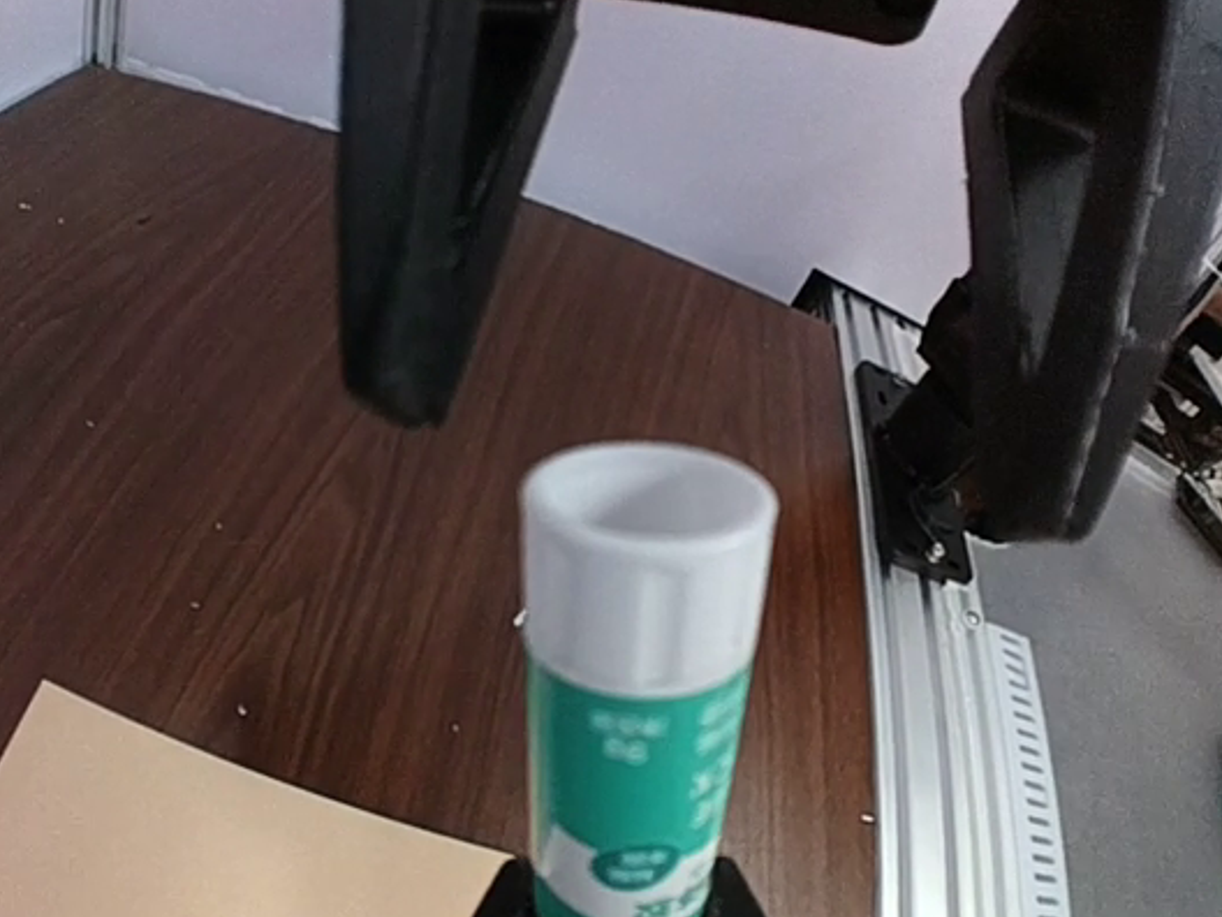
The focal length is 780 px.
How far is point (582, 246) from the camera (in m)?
0.555
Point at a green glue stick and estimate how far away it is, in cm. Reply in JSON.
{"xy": [637, 505], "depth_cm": 6.3}
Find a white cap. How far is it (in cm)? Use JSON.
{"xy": [683, 575], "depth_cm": 5.2}
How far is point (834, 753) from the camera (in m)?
0.341
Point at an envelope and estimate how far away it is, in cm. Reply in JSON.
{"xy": [133, 871], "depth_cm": 20.6}
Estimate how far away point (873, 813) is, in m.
0.326
